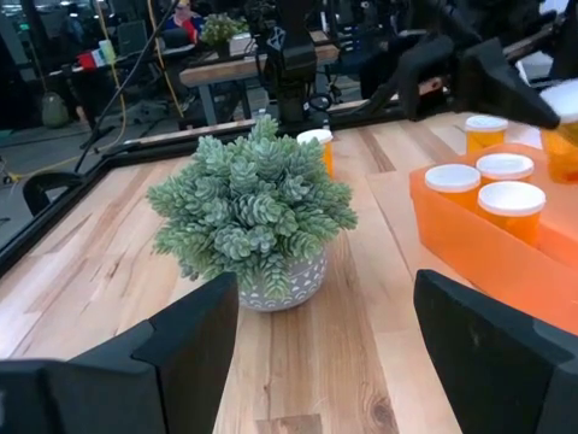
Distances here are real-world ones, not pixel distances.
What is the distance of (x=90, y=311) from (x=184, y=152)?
0.435 meters

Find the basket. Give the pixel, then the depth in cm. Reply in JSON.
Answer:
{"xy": [472, 245], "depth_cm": 29.8}

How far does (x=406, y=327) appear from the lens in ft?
0.951

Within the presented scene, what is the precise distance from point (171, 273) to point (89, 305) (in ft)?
0.270

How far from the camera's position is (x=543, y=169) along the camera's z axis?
0.347 metres

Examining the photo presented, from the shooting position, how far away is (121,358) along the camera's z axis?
0.201 feet

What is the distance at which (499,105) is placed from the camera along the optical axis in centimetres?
29.5

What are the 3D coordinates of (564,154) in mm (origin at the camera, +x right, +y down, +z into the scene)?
(195, -44, 272)

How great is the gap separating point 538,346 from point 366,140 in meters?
0.614

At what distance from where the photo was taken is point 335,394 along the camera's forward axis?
9.90 inches

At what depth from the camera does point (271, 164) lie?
0.270m

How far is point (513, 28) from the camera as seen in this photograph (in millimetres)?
301

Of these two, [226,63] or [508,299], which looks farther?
[226,63]

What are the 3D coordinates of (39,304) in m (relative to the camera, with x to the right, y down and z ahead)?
(-0.256, 0.090, 0.399)

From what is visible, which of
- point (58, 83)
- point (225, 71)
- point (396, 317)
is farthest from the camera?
point (58, 83)

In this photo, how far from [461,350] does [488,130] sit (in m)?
0.430

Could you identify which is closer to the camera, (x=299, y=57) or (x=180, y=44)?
(x=299, y=57)

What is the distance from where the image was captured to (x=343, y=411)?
0.789 feet
